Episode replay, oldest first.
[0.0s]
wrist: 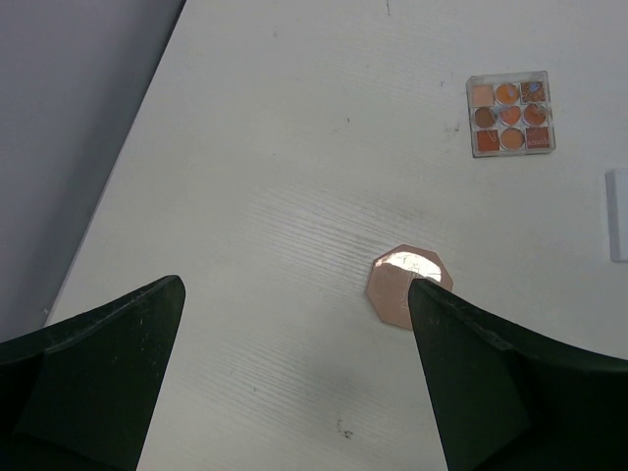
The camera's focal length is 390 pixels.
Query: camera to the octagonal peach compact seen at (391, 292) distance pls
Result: 293 millimetres
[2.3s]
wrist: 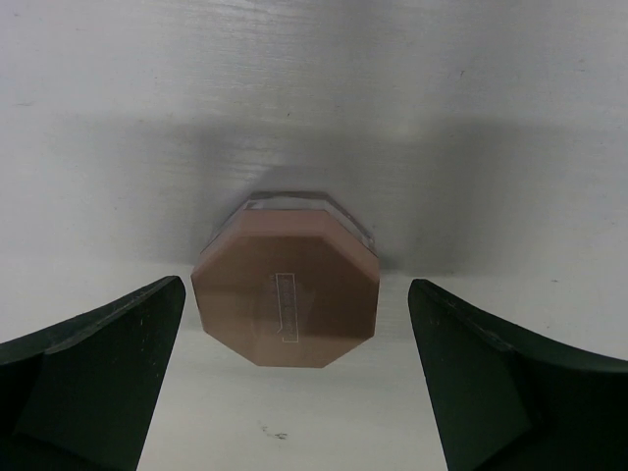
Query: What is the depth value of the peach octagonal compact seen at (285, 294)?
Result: 128 millimetres
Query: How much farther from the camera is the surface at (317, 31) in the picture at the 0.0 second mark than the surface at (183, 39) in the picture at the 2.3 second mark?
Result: 243 millimetres
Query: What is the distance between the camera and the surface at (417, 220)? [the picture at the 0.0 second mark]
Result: 325 millimetres
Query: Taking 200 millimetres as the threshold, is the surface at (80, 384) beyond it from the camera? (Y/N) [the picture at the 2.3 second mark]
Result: N
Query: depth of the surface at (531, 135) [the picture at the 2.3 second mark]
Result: 122 millimetres
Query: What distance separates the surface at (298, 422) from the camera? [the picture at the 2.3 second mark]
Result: 215 millimetres
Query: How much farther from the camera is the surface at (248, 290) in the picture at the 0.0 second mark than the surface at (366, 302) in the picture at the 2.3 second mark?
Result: 204 millimetres
